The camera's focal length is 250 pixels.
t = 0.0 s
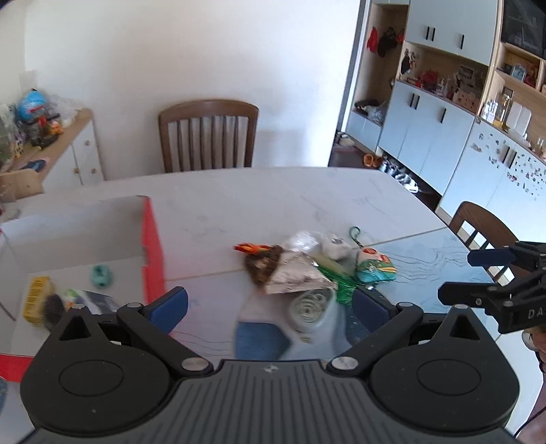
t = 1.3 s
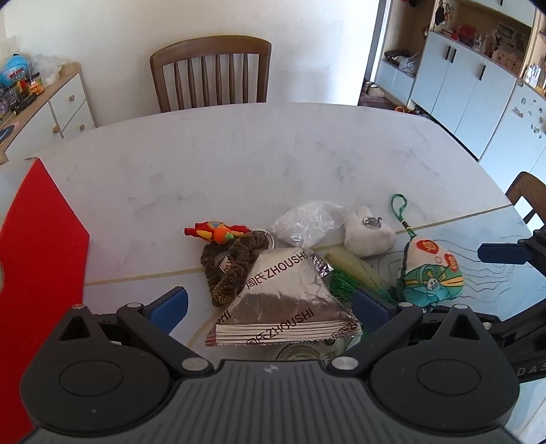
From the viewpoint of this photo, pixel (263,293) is 14.7 cm away.
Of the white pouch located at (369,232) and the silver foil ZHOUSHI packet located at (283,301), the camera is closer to the silver foil ZHOUSHI packet.
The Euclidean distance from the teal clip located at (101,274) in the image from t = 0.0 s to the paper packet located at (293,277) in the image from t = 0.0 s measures 27.4 cm.
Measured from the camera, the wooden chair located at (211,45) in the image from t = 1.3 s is 74.1 cm away.
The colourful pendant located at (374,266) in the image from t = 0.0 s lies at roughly 35.4 cm from the camera.
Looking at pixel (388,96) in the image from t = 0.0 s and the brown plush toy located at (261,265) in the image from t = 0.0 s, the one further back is pixel (388,96) in the image from t = 0.0 s.
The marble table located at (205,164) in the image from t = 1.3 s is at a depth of 29.6 cm.
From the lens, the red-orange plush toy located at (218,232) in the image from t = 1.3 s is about 20.7 cm away.
